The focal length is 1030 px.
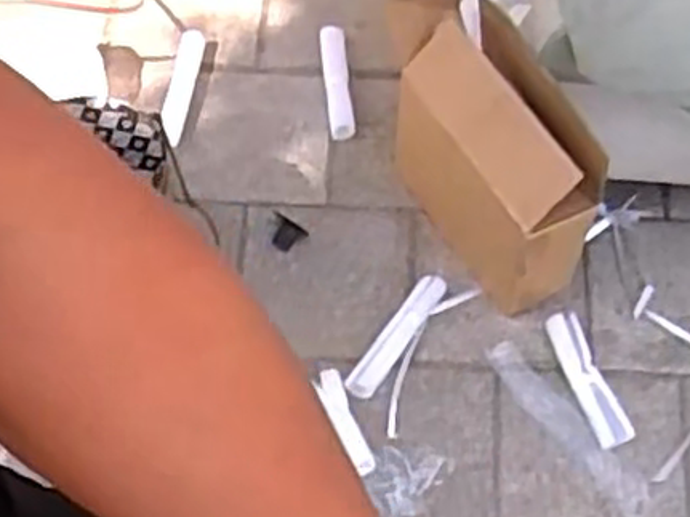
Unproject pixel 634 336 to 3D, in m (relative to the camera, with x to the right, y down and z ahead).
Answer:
(0.398, 0.108, 1.399)

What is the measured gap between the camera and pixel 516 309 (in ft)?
4.668

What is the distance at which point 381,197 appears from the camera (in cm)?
153.1

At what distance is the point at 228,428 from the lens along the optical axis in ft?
0.972

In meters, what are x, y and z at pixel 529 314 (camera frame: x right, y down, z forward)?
(0.256, 0.078, 1.421)

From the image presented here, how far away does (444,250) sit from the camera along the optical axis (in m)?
1.468

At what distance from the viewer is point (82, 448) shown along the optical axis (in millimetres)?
300

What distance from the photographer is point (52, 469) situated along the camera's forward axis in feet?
1.023

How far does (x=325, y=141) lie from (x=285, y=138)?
6.2 cm

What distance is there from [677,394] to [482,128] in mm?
441

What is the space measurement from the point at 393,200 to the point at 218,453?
4.072 feet

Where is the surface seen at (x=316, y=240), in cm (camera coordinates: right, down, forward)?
(-4.1, -2.4, 147.2)

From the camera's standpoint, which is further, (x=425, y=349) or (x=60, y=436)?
(x=425, y=349)

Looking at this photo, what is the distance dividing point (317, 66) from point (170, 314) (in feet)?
4.591

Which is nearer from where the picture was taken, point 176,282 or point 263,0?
point 176,282

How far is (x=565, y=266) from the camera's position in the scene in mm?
1430

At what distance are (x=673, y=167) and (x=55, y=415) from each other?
1.214 m

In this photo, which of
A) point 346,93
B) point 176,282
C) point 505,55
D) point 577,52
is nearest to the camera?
point 176,282

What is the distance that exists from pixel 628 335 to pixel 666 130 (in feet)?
0.940

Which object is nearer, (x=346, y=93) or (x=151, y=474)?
(x=151, y=474)

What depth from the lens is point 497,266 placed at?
1.391m

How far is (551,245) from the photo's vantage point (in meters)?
1.410

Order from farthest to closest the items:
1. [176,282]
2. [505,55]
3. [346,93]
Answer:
1. [346,93]
2. [505,55]
3. [176,282]
